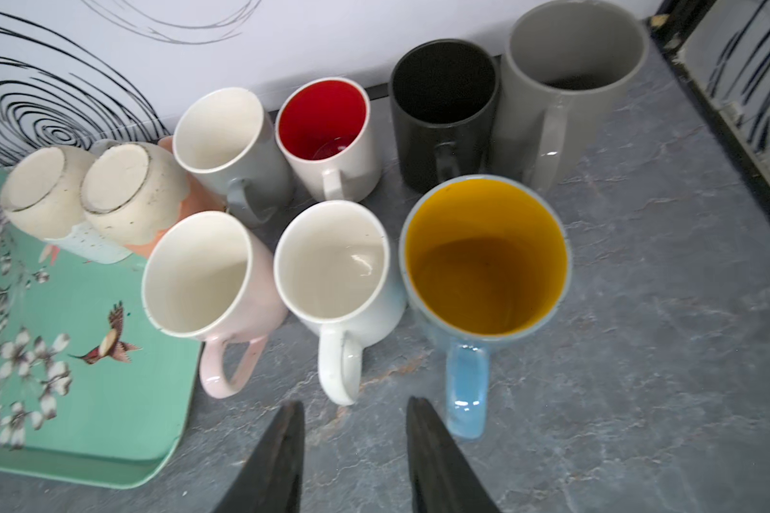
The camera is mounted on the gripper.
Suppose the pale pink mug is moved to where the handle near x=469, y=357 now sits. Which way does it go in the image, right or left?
Right
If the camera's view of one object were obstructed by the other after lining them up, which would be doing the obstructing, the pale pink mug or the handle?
The handle
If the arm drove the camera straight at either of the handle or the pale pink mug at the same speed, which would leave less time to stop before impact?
The handle
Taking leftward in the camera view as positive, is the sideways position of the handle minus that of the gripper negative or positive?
Negative
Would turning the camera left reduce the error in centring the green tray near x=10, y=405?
Yes
